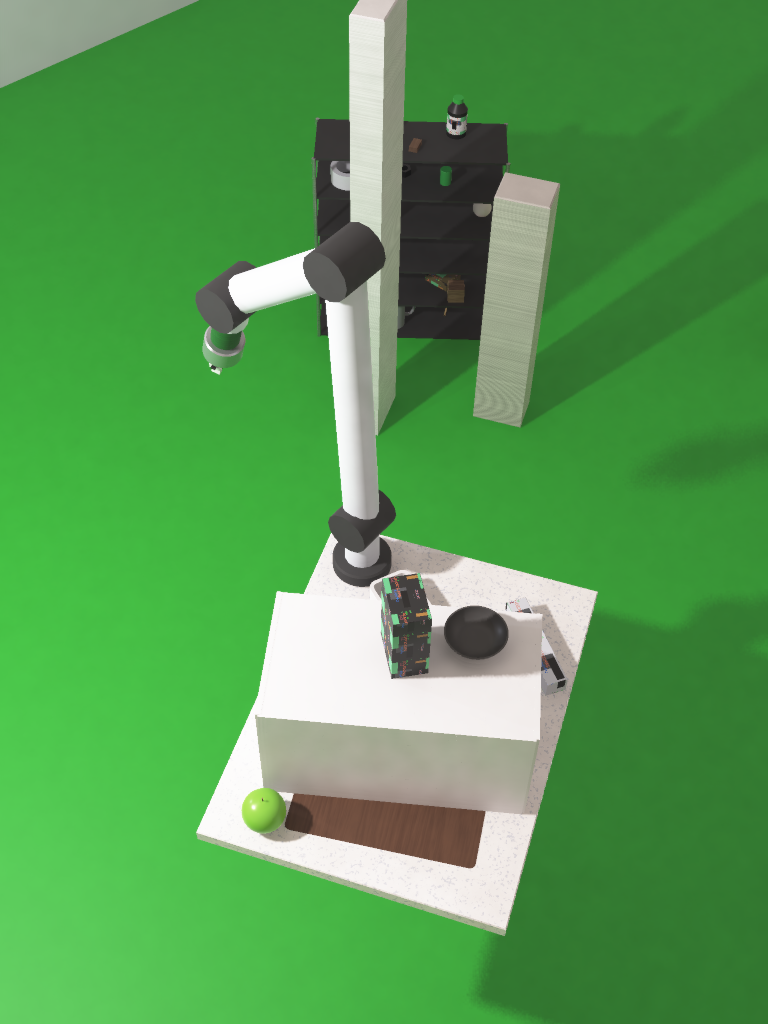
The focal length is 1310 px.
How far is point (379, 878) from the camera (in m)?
2.30
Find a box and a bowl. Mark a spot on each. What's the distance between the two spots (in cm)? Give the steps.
Box: pixel (405, 625), depth ≈ 213.9 cm
Bowl: pixel (476, 632), depth ≈ 231.7 cm
Gap in the image plane ≈ 13.2 cm
Depth gap = 231.7 - 213.9 = 17.8 cm
Straight-line distance = √(gap in the image plane² + depth gap²) = √(13.2² + 17.8²) = 22.2 cm
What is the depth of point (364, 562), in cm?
268.5
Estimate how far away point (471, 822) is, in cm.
237.5
